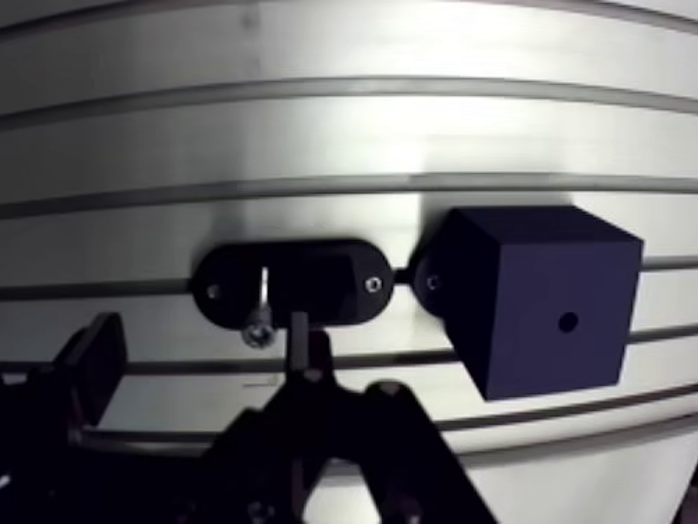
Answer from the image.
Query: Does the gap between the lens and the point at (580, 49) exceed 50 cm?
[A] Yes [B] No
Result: [B] No
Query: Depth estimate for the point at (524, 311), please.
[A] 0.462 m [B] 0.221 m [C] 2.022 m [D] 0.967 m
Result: [B] 0.221 m
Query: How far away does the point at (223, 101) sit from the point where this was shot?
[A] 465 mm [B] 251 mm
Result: [B] 251 mm
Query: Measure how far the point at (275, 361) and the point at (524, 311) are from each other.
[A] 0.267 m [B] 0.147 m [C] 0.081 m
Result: [B] 0.147 m
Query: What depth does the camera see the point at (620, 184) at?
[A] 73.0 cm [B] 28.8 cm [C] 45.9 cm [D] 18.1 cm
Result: [B] 28.8 cm
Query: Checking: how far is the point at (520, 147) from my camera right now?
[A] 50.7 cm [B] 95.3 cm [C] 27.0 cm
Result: [C] 27.0 cm
